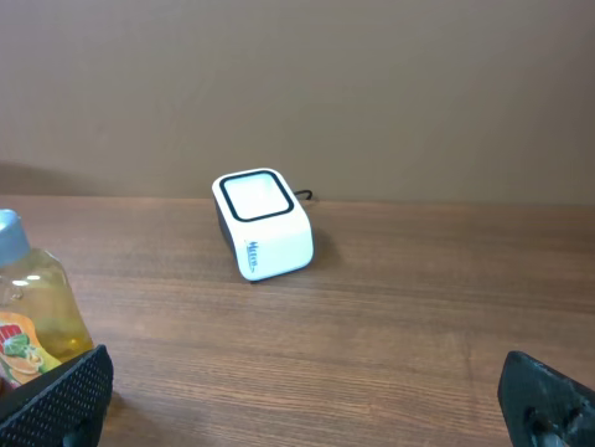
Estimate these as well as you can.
Question: Need the left-right offset of the bottle at pixel (19, 293) wrt the fingertips. Give it in millimetres.
Answer: Left 175 mm

Question: From the jaws, how far left or right is the boxy white scanner at pixel (264, 224)? Give it in millimetres.
Answer: Left 47 mm

Question: What depth would a depth sensor at the camera report for the bottle at pixel (19, 293)? Give it in millimetres.
Answer: 242 mm

Question: How far must the jaws travel forward to reach the level of the boxy white scanner at pixel (264, 224)? Give it in millimetres.
Answer: 328 mm

